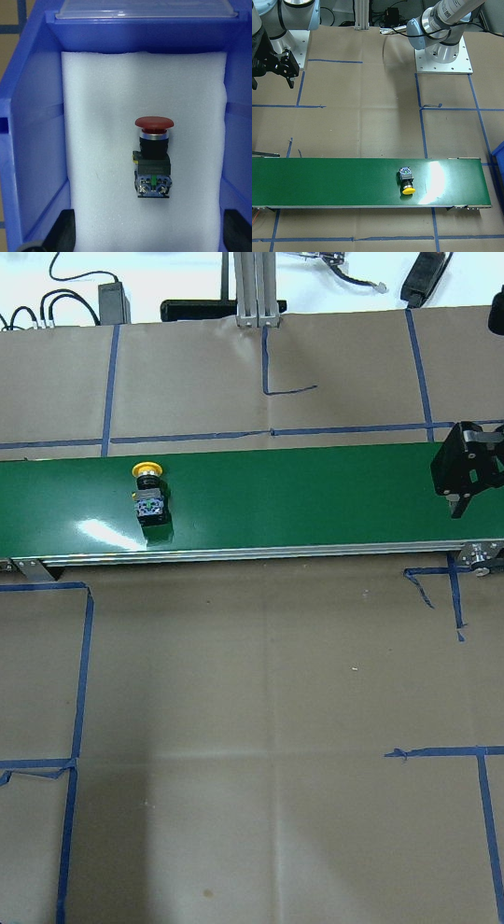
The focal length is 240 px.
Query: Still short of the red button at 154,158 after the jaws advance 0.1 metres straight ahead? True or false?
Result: False
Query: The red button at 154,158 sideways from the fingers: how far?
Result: 0.009 metres to the right
